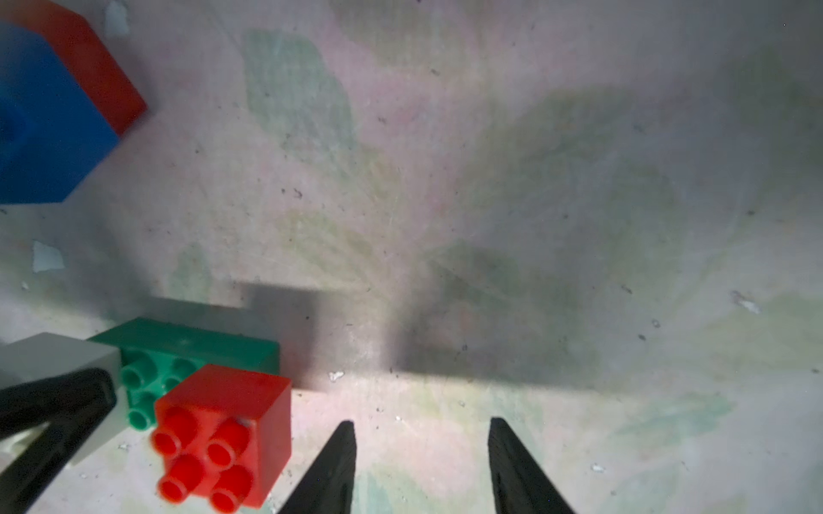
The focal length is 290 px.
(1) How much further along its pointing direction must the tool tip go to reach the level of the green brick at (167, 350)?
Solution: About 1.8 cm
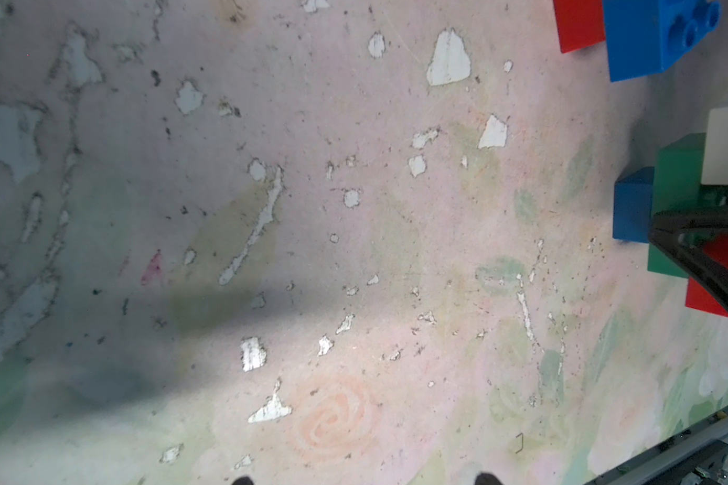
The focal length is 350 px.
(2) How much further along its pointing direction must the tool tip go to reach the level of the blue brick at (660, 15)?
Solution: About 8.9 cm
